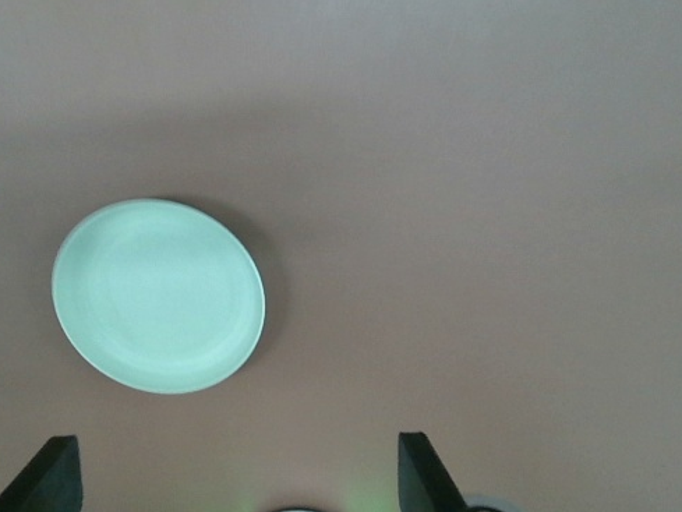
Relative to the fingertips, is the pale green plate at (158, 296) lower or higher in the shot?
higher
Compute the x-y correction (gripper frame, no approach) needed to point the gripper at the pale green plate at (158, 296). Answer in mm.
left 110; down 42
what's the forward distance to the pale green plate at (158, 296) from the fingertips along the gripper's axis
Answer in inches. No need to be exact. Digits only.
16
